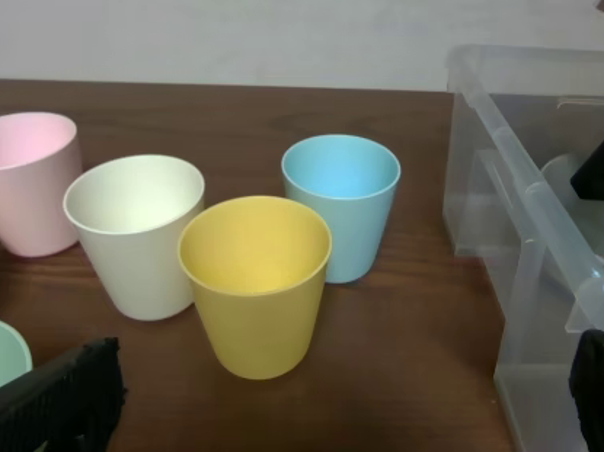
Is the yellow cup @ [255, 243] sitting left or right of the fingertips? left
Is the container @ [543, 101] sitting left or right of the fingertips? right
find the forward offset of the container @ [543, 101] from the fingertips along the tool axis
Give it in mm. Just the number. 283
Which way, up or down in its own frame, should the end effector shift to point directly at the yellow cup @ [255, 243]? down
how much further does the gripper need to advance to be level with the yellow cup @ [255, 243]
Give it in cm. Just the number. 16.6
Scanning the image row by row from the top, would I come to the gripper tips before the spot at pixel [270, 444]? yes
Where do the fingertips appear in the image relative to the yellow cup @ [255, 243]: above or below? below
